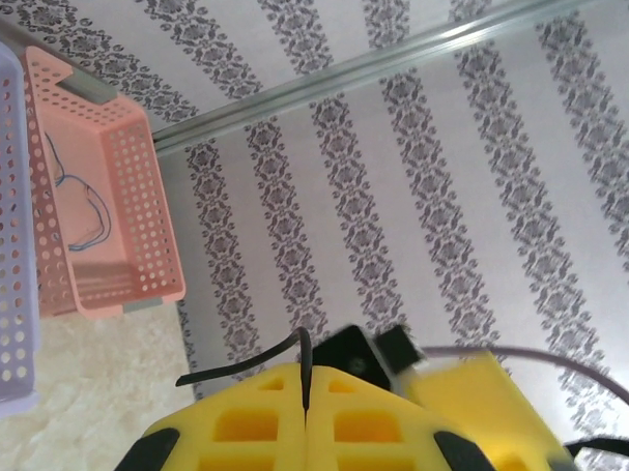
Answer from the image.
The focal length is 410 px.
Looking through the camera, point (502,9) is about 68.2 centimeters away.
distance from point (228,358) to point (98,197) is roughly 37.0 centimeters
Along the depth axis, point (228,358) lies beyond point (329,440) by 69.3 centimeters.
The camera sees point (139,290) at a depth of 59.0 centimeters.
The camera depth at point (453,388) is 11.1 centimeters.
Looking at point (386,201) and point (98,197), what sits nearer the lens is point (98,197).
